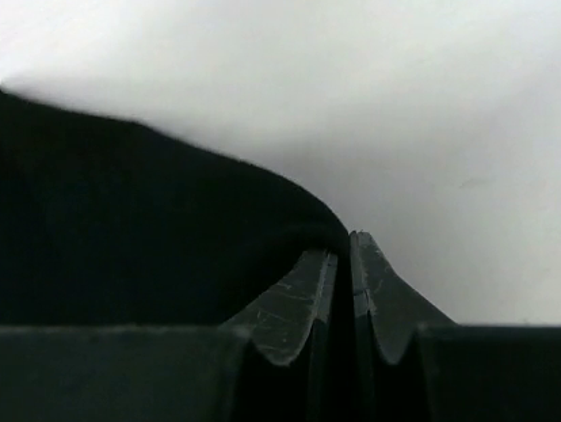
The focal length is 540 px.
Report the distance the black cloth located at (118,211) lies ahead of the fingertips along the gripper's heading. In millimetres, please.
~26 mm
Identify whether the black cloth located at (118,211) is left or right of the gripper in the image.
Left
